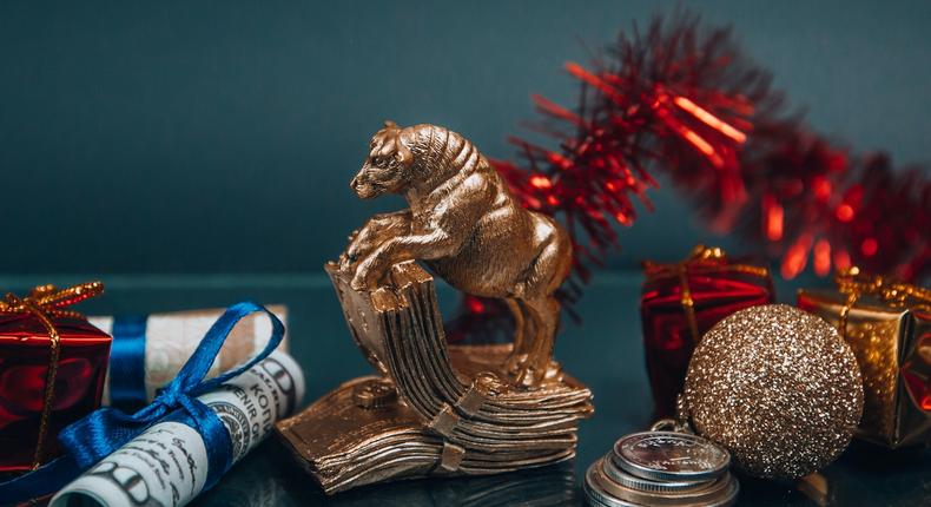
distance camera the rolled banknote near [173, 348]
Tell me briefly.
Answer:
37.6 cm or so.
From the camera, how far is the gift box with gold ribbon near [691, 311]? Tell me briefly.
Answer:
About 37.2 cm from the camera.
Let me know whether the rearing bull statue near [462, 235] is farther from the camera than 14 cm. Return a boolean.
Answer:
true
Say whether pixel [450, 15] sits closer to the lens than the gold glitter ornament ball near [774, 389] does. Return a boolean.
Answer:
false
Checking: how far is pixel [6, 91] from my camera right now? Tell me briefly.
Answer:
Looks like 51.4 cm.
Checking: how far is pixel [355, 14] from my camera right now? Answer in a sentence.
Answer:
That's 51.2 cm.
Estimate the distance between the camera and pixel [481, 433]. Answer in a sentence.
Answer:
I'd estimate 33.9 cm.
